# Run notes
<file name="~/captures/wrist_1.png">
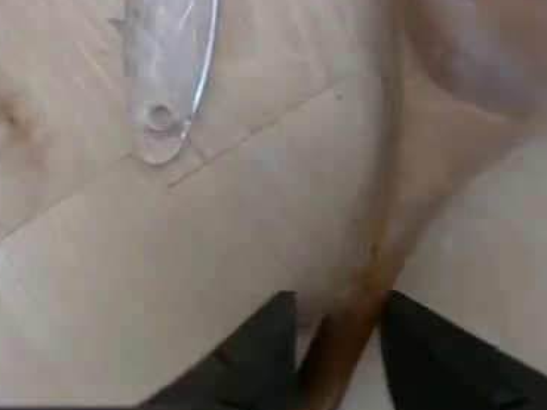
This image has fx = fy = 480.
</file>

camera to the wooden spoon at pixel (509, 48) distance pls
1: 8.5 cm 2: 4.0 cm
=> 1
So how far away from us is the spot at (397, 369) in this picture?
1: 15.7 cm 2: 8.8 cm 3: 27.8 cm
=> 2
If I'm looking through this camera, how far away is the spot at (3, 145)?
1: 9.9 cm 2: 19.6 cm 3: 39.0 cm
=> 1
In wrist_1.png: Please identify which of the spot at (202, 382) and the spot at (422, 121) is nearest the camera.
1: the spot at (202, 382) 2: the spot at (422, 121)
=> 1
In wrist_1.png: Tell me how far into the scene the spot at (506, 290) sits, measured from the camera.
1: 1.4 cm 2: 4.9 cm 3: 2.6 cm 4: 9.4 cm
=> 4
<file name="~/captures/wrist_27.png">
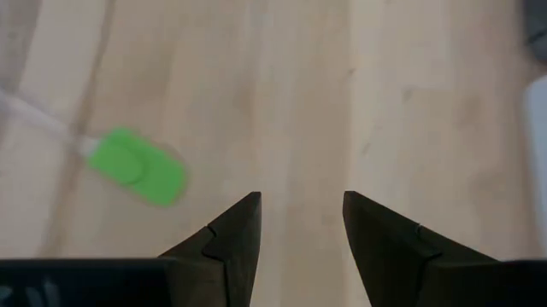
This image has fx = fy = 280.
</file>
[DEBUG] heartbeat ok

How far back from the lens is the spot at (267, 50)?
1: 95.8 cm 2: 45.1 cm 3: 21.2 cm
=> 3
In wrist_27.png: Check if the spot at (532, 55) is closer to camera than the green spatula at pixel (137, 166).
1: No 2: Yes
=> 1
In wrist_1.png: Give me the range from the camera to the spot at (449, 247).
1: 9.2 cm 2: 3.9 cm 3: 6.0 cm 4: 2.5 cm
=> 1
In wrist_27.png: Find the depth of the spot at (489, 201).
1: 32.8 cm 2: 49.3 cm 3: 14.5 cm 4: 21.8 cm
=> 4
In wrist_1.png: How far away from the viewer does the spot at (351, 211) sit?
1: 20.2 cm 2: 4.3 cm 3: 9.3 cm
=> 3
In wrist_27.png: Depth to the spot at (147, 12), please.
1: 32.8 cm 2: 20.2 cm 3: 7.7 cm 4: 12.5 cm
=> 2
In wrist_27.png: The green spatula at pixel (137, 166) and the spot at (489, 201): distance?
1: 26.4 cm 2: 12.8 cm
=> 1
